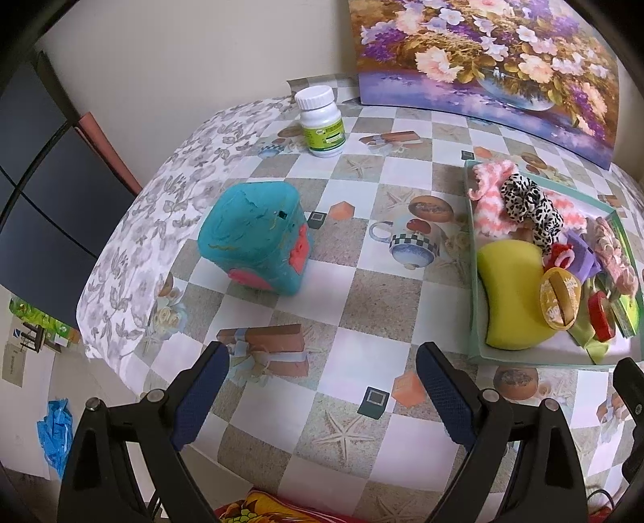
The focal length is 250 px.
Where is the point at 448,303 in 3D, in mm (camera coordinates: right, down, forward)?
(117, 25, 203)

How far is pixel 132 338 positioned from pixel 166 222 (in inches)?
8.16

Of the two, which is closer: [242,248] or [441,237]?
[242,248]

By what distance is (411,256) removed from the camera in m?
0.233

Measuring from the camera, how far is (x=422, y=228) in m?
0.244

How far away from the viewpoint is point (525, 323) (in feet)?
0.476

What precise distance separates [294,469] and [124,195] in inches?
60.60

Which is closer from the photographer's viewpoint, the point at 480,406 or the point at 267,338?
the point at 480,406

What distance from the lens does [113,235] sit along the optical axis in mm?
419

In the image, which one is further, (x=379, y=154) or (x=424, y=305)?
(x=379, y=154)

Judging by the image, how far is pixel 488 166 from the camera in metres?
0.200

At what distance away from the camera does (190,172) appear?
1.394 feet

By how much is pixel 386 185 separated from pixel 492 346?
0.218 meters

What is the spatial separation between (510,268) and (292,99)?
1.850 feet

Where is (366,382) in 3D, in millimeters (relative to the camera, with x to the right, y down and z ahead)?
(38, 88, 189)

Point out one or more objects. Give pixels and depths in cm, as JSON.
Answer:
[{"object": "teal foam cube", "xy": [255, 237], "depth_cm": 17.3}, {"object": "white pill bottle", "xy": [320, 122], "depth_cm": 27.9}, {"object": "tray", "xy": [475, 305], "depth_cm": 17.0}]

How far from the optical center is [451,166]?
0.277m

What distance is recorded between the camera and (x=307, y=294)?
0.787 ft
